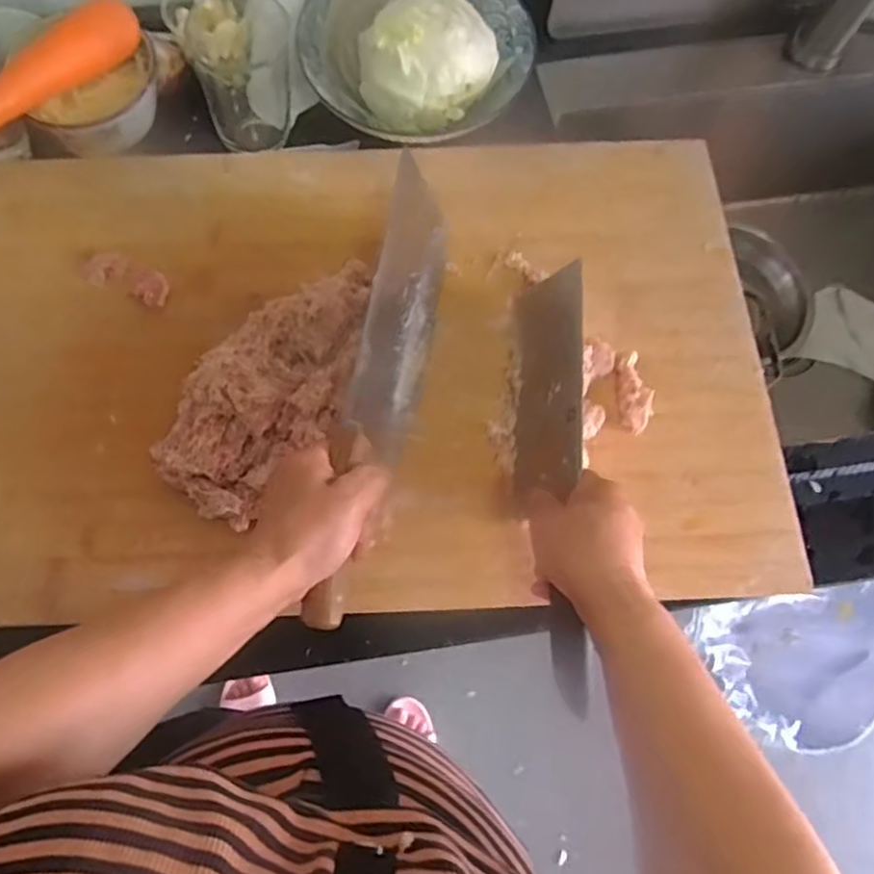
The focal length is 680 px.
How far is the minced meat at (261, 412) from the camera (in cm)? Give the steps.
Opposite edges: (368, 266), (175, 489)
Actual size: about 22.1 cm
Apparent size = sqrt((368 - 175)^2 + (489 - 266)^2) = 295 px
Depth = focal length * actual size / apparent size = 680 * 22.1 / 295 = 50.9 cm
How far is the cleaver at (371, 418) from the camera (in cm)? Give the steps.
Opposite edges: (432, 190), (320, 630)
Actual size: about 31.0 cm
Apparent size = sqrt((432 - 320)^2 + (630 - 190)^2) = 454 px
Depth = focal length * actual size / apparent size = 680 * 31.0 / 454 = 46.4 cm
